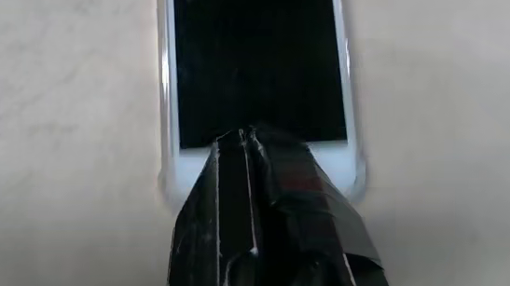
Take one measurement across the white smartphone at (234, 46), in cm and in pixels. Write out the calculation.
Actual size ≈ 5.6 cm
Opposite edges: (159, 50), (347, 41)
Size in the image = sqrt((347 - 159)^2 + (50 - 41)^2) = 188 px
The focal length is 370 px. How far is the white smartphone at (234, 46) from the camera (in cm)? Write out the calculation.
Depth = focal length * actual size / size in the image = 370 * 5.6 / 188 = 11.0 cm
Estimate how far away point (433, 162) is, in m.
0.106
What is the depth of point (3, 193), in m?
0.098
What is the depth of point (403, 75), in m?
0.109
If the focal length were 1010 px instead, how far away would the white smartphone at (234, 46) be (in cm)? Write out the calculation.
Depth = focal length * actual size / size in the image = 1010 * 5.6 / 188 = 30.1 cm
